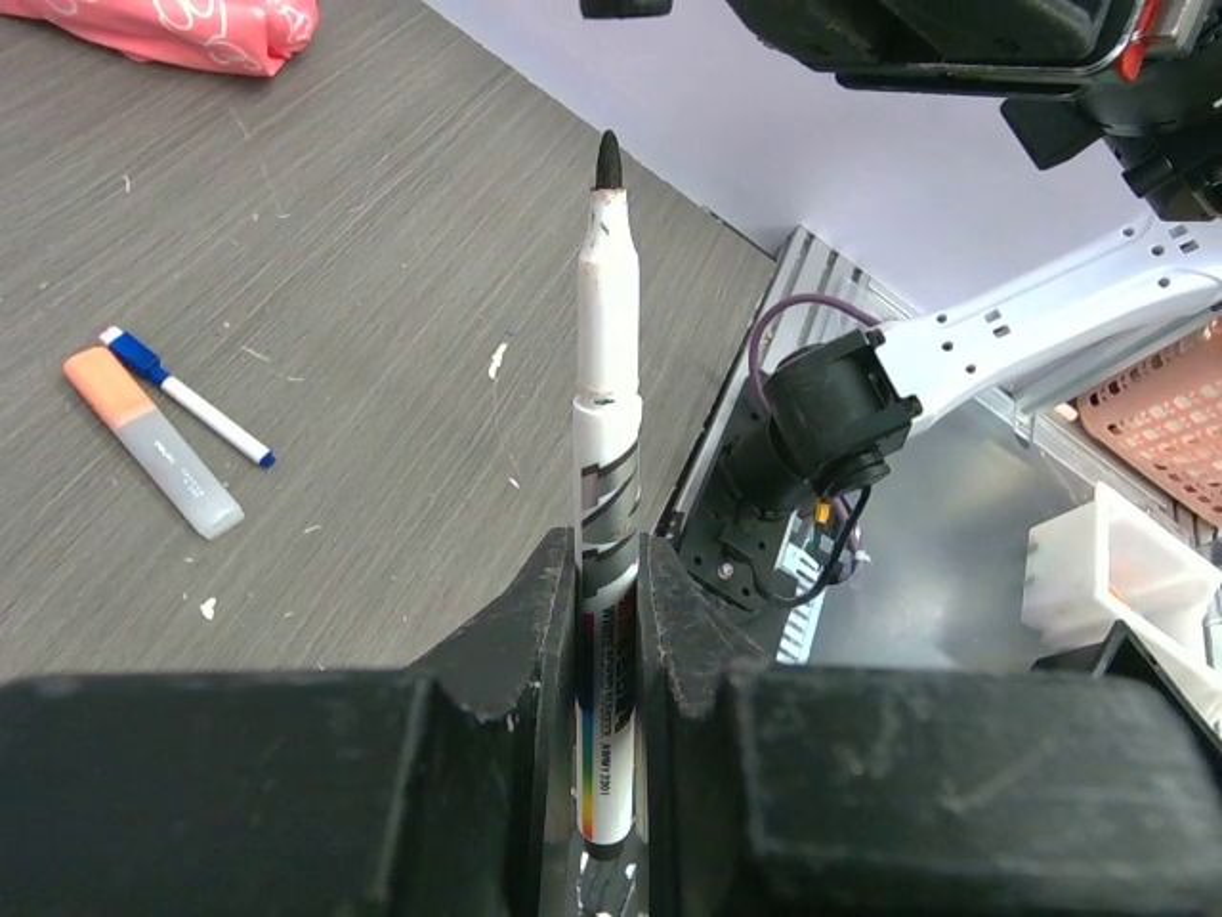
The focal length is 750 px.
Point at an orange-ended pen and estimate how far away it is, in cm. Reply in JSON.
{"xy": [96, 373], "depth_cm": 37.9}
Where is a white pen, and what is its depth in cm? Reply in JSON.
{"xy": [125, 344], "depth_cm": 39.6}
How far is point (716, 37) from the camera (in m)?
0.625
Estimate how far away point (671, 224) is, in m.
0.661
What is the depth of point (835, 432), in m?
0.432
